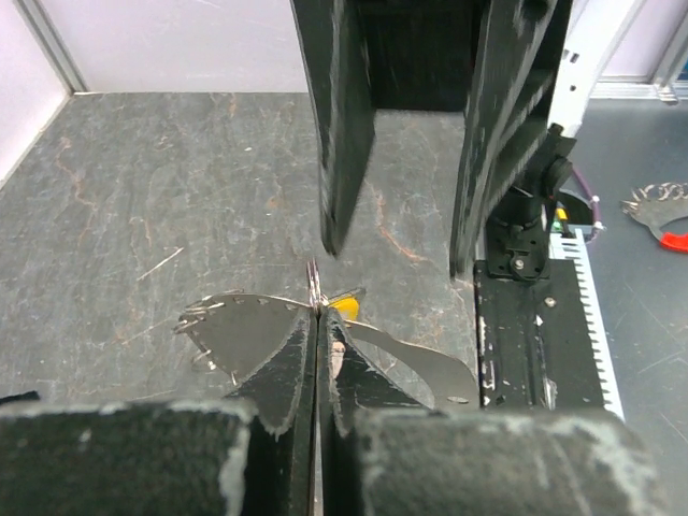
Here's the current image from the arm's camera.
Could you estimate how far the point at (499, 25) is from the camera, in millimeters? roughly 135 millimeters
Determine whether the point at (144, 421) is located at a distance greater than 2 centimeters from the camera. yes
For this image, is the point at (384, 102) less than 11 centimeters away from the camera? no
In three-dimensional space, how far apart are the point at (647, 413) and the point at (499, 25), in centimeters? roughly 44.8 centimeters
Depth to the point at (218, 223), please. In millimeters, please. roughly 623 millimeters
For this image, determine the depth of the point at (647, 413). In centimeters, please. roughly 44.6 centimeters
